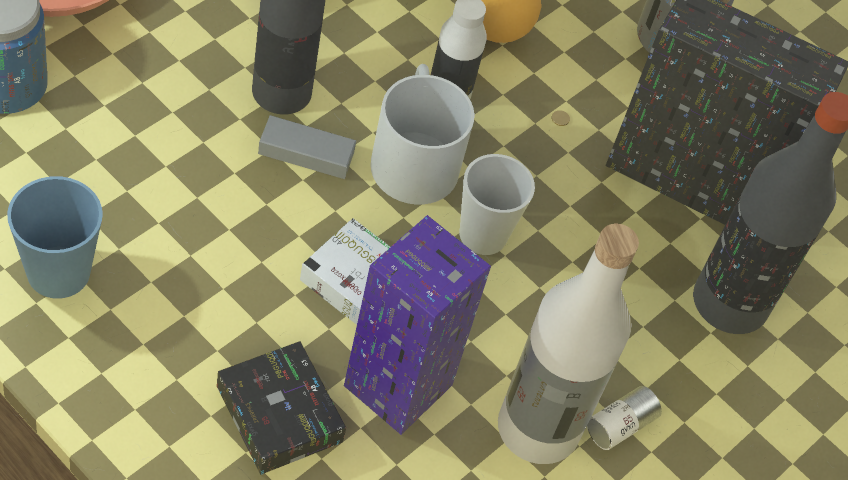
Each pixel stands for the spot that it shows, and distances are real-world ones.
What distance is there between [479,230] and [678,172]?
218mm

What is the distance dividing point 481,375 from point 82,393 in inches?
14.00

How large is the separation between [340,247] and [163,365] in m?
0.20

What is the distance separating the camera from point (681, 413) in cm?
155.3

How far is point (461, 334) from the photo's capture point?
1.44 meters

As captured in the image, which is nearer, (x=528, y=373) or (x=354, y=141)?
(x=528, y=373)

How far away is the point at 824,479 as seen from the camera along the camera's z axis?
1537 millimetres

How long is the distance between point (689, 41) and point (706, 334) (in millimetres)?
280

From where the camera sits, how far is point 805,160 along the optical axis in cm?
142.6

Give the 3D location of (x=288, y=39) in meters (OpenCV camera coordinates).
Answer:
(-0.126, -0.187, 1.584)

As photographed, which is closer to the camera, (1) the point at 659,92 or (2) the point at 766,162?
(2) the point at 766,162

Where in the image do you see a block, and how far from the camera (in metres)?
(307,147), 1.633 metres

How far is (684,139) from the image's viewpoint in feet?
5.31

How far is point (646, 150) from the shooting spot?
1655 millimetres

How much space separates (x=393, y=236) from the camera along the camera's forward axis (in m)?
1.62

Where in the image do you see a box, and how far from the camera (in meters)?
(718,104), 1.563 meters

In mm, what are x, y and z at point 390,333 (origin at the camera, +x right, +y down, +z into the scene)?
(-28, 77, 1399)

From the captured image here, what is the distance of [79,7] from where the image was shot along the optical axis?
5.420 feet

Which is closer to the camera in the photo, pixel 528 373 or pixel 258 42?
pixel 528 373
